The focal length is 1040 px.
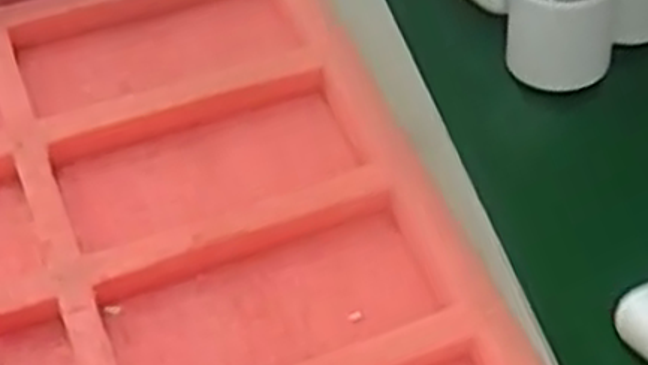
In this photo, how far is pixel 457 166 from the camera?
19.55 inches

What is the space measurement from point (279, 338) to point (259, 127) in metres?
0.120

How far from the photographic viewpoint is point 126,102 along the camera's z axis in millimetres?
498

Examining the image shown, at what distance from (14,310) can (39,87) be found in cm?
15.3

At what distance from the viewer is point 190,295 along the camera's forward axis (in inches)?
17.66

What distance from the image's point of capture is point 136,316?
0.442 m

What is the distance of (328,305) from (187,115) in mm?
121

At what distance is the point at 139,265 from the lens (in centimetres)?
44.0

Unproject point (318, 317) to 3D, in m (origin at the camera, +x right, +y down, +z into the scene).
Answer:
(-0.003, 0.058, 0.445)

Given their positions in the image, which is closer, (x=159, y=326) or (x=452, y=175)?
(x=159, y=326)

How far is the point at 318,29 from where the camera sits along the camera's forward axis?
1.836ft

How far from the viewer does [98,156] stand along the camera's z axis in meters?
0.491

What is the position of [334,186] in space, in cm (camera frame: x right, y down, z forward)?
(0.5, 0.2, 46.9)

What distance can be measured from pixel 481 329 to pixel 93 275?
16.2 centimetres

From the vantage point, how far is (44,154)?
0.476 m

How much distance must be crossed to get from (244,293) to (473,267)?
100 mm

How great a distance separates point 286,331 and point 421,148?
4.84 inches

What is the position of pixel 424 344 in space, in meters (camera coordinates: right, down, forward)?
(0.041, 0.066, 0.420)

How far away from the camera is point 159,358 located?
43.0cm
